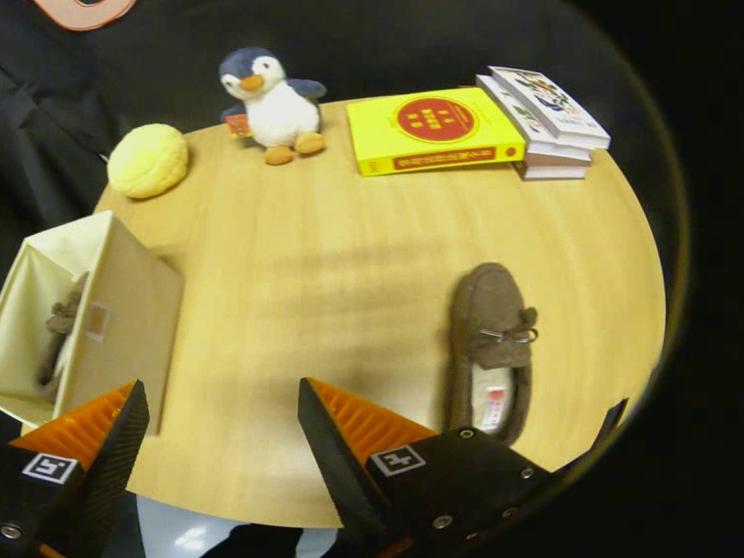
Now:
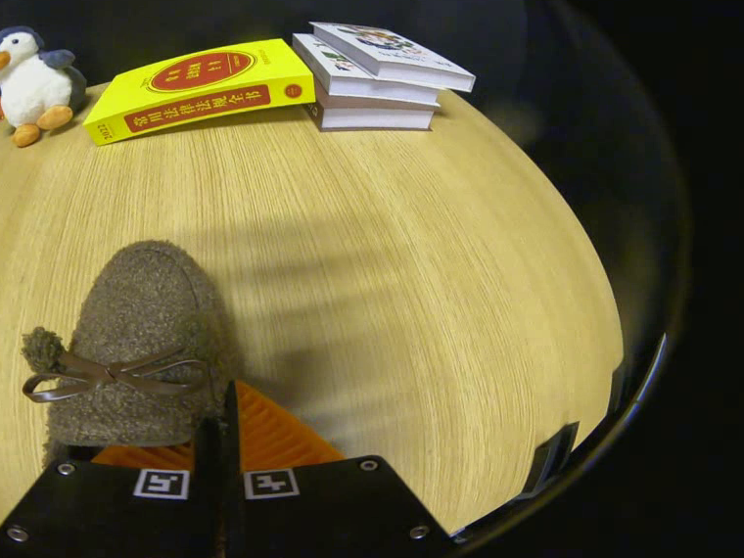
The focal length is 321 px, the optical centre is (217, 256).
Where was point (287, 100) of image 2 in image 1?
[505, 157]
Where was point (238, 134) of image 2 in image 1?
[471, 179]
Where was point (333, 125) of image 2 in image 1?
[530, 176]
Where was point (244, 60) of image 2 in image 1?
[467, 114]
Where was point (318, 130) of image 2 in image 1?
[521, 179]
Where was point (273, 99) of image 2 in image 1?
[497, 156]
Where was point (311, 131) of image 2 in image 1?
[516, 180]
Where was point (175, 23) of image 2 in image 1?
[374, 50]
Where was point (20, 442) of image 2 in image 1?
hidden
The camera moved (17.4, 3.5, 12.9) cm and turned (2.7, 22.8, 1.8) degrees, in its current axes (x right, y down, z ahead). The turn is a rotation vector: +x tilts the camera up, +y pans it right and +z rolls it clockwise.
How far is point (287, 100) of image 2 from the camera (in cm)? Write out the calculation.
Match in image 1: (505, 157)
Lens distortion: too large to triangulate
Depth ≈ 29.5 cm
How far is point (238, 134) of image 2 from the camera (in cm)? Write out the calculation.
Match in image 1: (471, 179)
Lens distortion: too large to triangulate
Depth ≈ 31.1 cm
